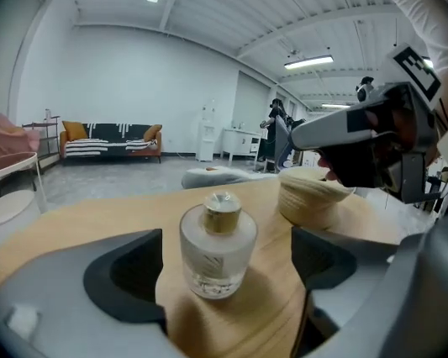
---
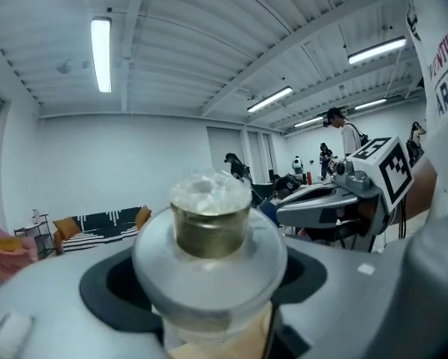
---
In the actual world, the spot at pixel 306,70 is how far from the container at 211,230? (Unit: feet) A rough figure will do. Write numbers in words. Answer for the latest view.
Twelve feet.
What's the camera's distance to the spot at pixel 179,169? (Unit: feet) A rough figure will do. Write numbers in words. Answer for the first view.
Seven feet.
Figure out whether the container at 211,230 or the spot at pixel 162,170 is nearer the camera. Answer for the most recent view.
The container at 211,230.
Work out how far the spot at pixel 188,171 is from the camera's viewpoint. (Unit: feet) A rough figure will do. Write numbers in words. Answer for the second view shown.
Nine feet.
